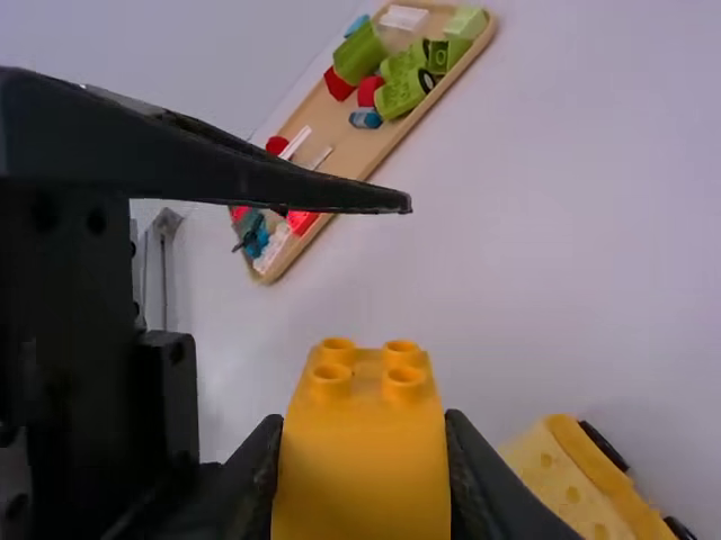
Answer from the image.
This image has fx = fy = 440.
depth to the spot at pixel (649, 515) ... 172 mm
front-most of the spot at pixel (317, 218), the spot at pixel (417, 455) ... the spot at pixel (417, 455)
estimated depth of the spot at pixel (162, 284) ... 698 mm
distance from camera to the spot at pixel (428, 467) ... 79 mm
